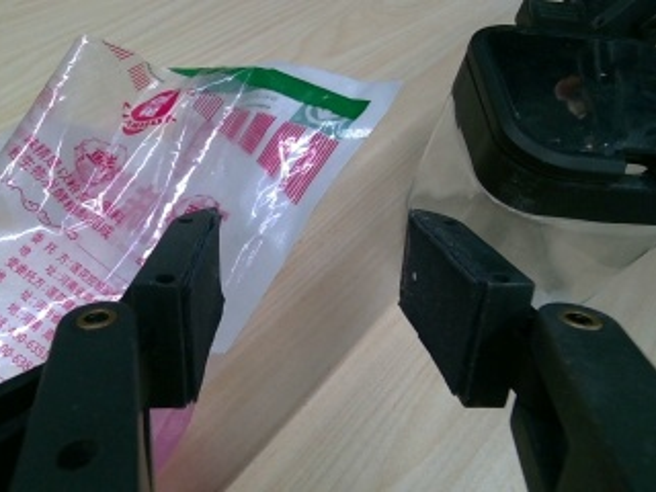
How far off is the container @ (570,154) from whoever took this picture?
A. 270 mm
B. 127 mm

B

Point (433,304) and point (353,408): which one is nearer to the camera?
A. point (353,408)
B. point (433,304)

B

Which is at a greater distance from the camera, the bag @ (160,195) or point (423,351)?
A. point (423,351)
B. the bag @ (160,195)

A

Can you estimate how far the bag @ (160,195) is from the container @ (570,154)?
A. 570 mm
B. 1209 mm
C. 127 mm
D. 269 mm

C

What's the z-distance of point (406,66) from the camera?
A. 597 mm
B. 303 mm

B

